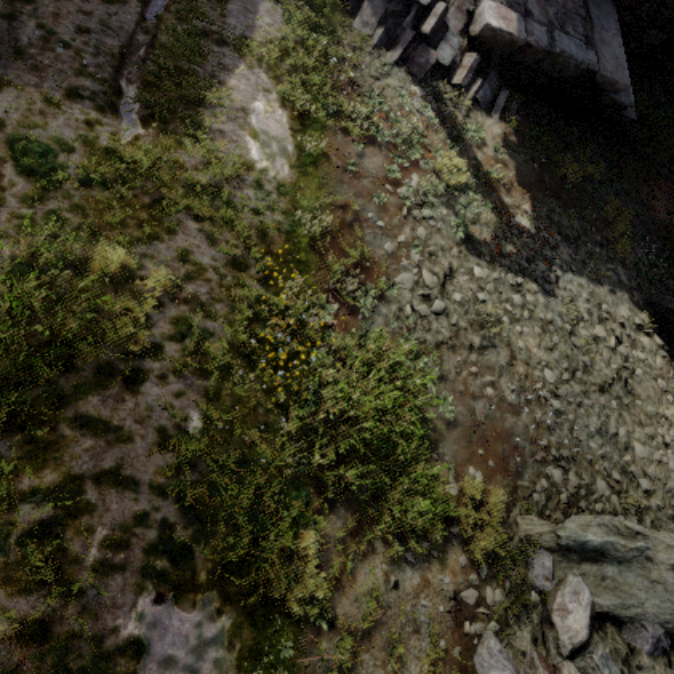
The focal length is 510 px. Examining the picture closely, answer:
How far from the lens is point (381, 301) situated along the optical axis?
258 inches

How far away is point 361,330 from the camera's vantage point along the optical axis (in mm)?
6295

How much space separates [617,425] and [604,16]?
7.76 m

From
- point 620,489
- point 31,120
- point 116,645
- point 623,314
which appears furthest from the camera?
point 623,314

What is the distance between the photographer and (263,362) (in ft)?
17.9

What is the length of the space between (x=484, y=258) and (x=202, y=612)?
5.67 meters

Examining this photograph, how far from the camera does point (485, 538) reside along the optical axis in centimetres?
608

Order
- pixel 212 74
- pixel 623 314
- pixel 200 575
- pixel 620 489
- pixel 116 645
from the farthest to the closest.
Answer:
1. pixel 623 314
2. pixel 620 489
3. pixel 212 74
4. pixel 200 575
5. pixel 116 645

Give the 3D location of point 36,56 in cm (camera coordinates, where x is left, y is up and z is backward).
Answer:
(334, 311, -520)

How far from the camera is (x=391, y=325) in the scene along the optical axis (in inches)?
255

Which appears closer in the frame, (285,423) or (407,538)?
(285,423)

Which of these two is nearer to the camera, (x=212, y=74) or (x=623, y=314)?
(x=212, y=74)

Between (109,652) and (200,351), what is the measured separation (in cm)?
250

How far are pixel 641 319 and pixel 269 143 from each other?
6926mm

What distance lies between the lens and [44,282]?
464 centimetres

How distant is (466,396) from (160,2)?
652 centimetres

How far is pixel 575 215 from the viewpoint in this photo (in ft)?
29.5

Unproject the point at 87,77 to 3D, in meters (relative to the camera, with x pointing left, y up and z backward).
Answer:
(2.87, 2.98, -5.42)

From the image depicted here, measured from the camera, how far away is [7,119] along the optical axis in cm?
490

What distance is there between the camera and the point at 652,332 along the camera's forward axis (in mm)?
9067

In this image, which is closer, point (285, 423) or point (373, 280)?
point (285, 423)

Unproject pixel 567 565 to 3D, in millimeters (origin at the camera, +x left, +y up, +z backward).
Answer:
(-2658, -2589, -6461)

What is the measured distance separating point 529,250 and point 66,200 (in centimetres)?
659
